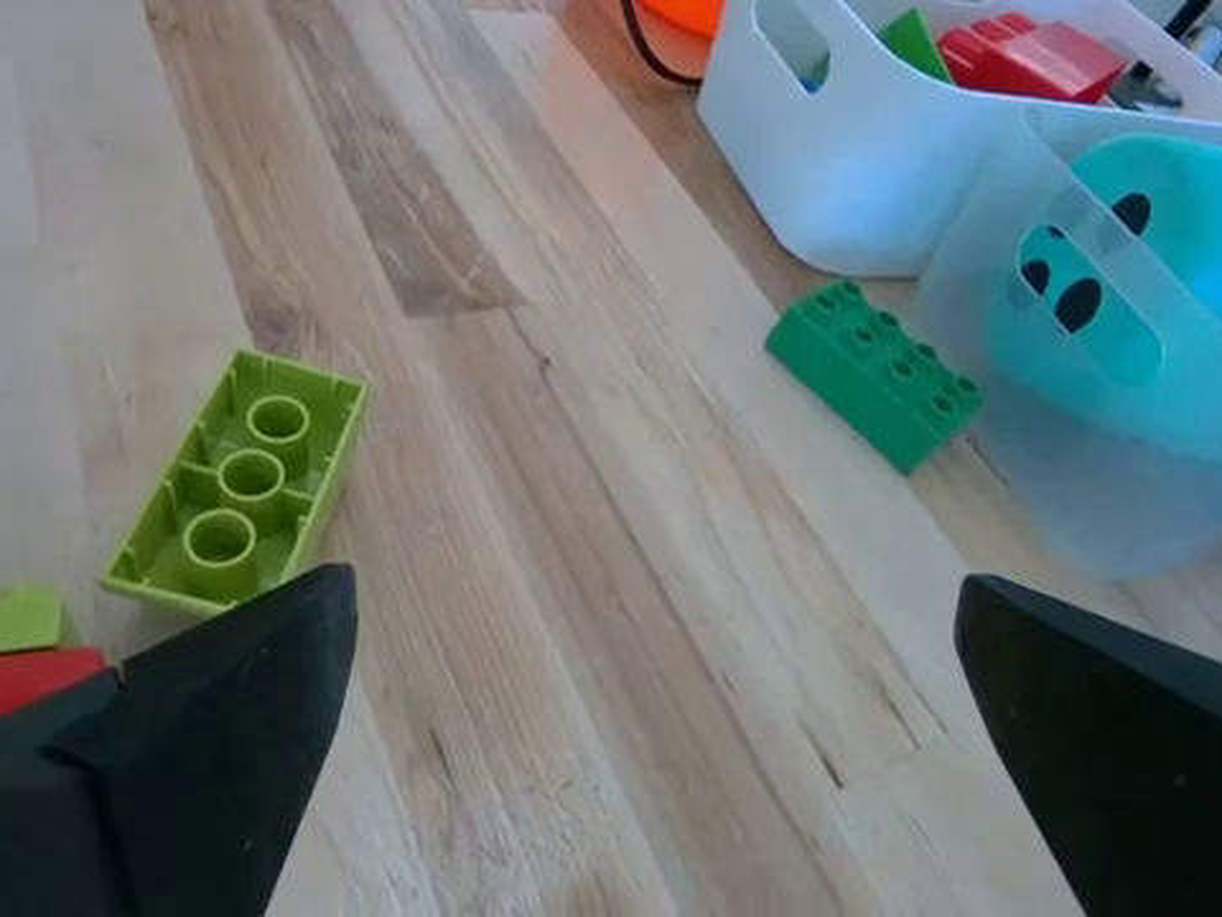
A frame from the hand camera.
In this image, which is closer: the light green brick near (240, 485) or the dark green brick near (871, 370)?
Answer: light green brick
